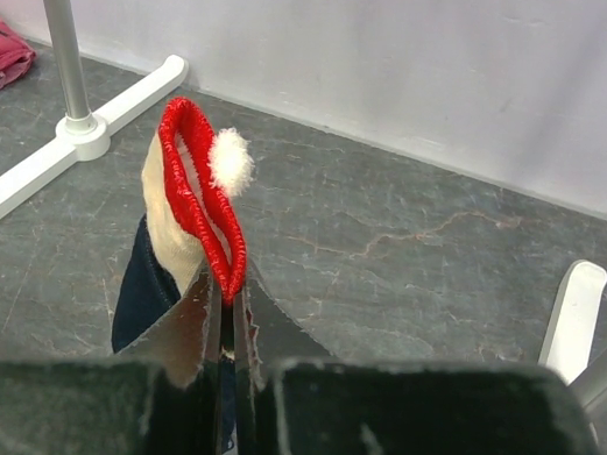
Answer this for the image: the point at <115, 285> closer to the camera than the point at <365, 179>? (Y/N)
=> Y.
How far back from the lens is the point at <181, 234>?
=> 14.1 centimetres.
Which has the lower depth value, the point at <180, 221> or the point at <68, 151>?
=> The point at <180, 221>.
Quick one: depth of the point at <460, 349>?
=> 45.8 centimetres.
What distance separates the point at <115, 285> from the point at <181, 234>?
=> 33.1 centimetres.
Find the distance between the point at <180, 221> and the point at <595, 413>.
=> 34.3 centimetres.
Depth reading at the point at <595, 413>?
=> 36.1 centimetres.
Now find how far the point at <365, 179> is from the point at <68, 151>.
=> 33.0 centimetres.
